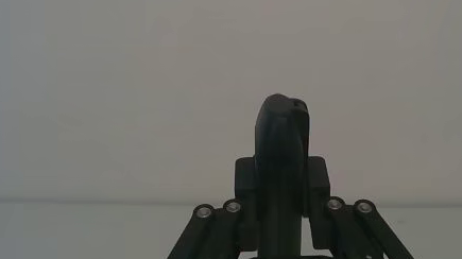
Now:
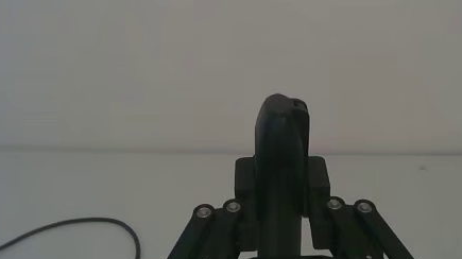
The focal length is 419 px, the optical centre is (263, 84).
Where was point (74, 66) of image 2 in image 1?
[63, 118]
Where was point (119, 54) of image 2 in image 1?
[108, 107]
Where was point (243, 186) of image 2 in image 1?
on the gripper
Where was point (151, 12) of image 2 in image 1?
[140, 67]
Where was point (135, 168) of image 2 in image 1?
[121, 220]
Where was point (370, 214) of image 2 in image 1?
on the gripper
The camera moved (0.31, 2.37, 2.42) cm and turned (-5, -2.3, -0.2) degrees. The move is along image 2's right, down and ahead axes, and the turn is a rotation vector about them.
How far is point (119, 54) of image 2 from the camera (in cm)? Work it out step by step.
In image 1: (108, 107)
Lens distortion: small
Corrected for the turn = (108, 107) rotated by (5, 2.3, 0.2) degrees = (127, 70)
Disparity in y = 70 - 54 = 16 px
Pixels from centre = 70 - 84 = -14 px
Depth = (focal length * move down - pixels from centre * move ahead) / disparity = (419 * 2.37 - (-14) * 2.42) / 16 = (993.03 - (-33.88)) / 16 = 1026.91 / 16 = 64.2 cm
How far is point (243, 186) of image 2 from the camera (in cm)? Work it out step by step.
In image 1: it moves with the camera, so can't triangulate
Depth ~ 15.3 cm
